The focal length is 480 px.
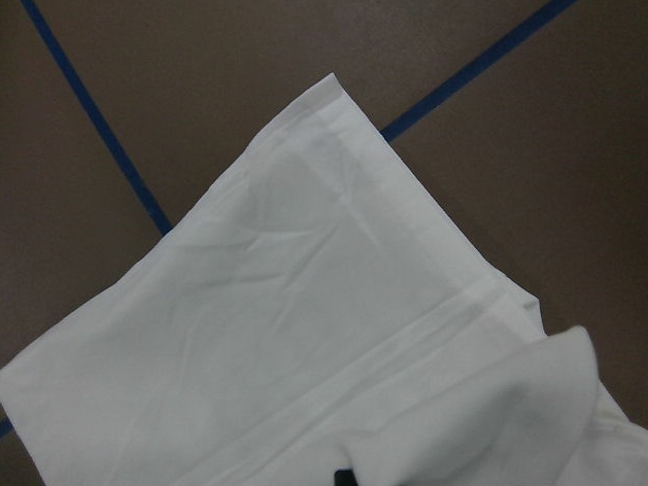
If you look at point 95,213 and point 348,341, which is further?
point 95,213

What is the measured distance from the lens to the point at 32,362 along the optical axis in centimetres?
34.8

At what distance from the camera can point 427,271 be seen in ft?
0.95

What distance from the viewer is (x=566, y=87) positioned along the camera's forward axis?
0.934ft

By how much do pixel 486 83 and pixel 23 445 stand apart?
41.4 cm

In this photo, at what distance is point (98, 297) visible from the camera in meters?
0.34

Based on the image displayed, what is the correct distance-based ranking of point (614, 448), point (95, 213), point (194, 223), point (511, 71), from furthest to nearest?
1. point (95, 213)
2. point (194, 223)
3. point (511, 71)
4. point (614, 448)

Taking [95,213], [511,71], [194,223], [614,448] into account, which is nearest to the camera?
[614,448]

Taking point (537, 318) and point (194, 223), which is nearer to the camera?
point (537, 318)

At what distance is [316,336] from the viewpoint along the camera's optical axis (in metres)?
0.30

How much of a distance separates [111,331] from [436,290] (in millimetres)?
225

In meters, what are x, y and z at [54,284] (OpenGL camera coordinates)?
(-0.203, -0.031, -0.358)

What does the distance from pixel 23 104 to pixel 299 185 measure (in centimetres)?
24.8

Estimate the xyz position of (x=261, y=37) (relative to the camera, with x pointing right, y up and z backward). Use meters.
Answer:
(-0.045, 0.146, -0.338)

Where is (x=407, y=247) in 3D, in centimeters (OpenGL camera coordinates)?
(5.1, -0.3, -29.3)

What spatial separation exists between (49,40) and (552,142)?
386mm

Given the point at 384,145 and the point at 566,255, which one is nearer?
the point at 566,255

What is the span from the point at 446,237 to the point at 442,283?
2.8 centimetres

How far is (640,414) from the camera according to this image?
25.7 cm

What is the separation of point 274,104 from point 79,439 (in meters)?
0.27

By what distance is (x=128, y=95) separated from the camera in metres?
0.36

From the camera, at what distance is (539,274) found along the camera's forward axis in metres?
0.28

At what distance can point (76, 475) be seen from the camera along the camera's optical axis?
1.090 feet
